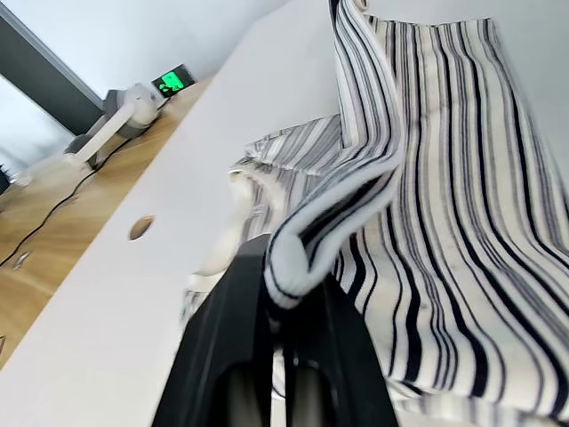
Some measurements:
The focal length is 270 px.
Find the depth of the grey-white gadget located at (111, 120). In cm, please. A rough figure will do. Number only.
63
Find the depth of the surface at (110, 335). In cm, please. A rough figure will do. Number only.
28
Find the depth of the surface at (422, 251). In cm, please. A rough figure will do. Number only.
16
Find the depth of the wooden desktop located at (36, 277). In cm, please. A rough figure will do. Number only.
48
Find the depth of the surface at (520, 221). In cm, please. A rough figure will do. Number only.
14
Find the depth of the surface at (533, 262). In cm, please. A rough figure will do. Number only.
13
